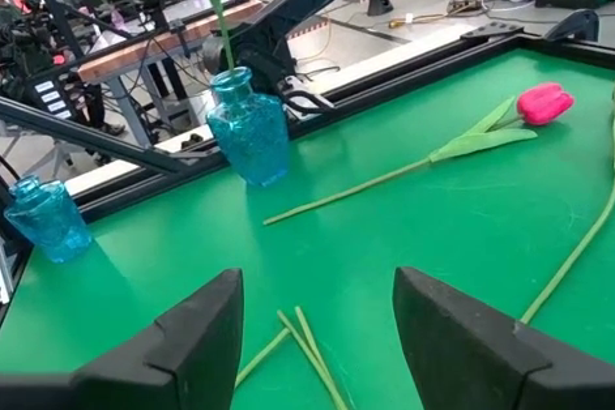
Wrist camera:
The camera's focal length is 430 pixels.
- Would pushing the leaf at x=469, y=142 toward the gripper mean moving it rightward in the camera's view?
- No.
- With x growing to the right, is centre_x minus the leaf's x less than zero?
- Yes.
